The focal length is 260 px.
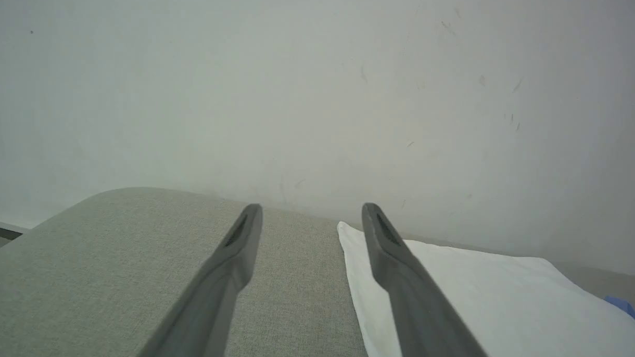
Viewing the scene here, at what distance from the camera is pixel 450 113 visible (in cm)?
45.6

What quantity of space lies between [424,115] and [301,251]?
1.081ft

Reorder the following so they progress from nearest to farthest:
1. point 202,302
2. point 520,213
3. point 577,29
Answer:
point 202,302, point 577,29, point 520,213

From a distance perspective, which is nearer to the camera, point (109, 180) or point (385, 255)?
point (385, 255)

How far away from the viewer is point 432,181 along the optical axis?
20.33 inches

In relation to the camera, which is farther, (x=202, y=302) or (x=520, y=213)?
(x=520, y=213)

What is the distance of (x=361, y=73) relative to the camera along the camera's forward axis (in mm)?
442

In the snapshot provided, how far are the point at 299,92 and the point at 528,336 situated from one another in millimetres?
454

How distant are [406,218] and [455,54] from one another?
0.330 metres

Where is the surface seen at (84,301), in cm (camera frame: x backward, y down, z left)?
(-22.3, 11.0, 20.8)

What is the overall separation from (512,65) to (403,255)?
19.74 inches

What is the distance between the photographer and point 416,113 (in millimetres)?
462

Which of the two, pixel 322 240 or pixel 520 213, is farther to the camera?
pixel 520 213

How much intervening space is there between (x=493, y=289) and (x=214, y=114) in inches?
20.63

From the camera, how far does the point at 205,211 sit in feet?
1.272

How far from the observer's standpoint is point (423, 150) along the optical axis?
0.490 metres

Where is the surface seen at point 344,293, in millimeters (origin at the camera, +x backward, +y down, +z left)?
(-271, 121, -29)

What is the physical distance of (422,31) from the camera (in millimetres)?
405

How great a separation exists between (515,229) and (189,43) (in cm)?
75.6

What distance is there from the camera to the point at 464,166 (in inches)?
19.56

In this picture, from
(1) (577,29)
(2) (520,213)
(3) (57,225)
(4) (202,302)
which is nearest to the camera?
(4) (202,302)

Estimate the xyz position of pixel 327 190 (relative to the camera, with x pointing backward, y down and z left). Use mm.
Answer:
(-548, 27, -22)

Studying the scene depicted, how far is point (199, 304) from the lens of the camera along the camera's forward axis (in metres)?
0.063
